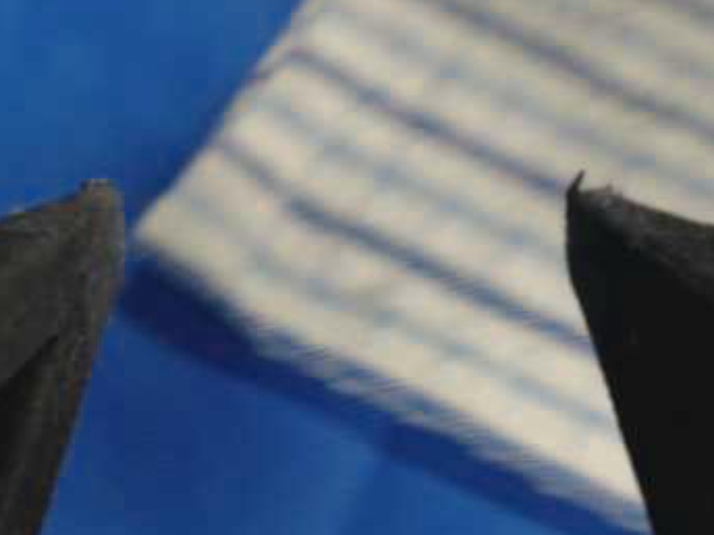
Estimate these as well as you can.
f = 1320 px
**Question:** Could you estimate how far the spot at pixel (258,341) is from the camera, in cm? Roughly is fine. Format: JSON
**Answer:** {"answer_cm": 25}

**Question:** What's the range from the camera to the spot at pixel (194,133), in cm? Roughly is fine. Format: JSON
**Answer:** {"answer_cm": 27}

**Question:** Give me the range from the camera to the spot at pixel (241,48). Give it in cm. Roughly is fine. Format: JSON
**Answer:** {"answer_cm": 28}

